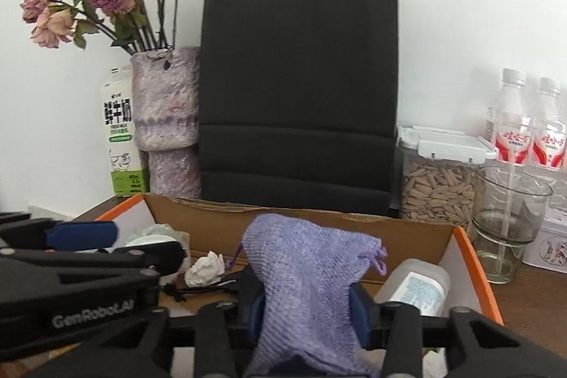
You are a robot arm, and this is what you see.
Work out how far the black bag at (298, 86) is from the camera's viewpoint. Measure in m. About 0.338 meters
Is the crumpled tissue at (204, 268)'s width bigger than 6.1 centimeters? No
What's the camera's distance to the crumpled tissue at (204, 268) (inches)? About 11.2 inches
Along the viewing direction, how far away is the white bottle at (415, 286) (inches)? About 7.4 inches
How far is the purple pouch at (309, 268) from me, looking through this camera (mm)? About 131 millimeters
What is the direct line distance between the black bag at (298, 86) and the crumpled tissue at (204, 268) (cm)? About 22.2 centimeters
